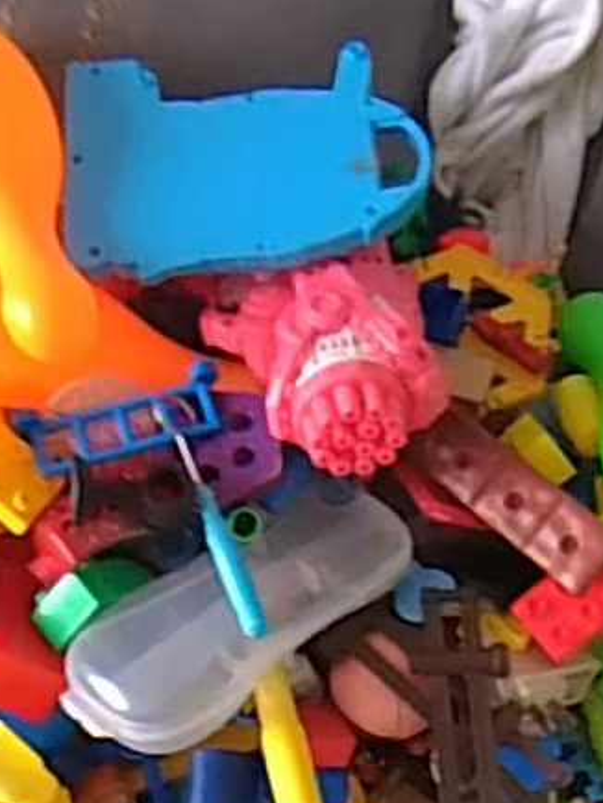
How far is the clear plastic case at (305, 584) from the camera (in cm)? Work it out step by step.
Endpoints: (83, 730), (374, 496)
Physical size: about 15.9 cm
Apparent size = sqrt((374 - 83)^2 + (730 - 496)^2) = 373 px
Focal length: about 1200 px
Depth = focal length * physical size / apparent size = 1200 * 15.9 / 373 = 51.2 cm
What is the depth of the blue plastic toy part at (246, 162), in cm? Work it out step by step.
Endpoints: (66, 176), (430, 150)
Physical size: about 15.6 cm
Apparent size = sqrt((430 - 66)^2 + (176 - 150)^2) = 365 px
Depth = focal length * physical size / apparent size = 1200 * 15.6 / 365 = 51.3 cm
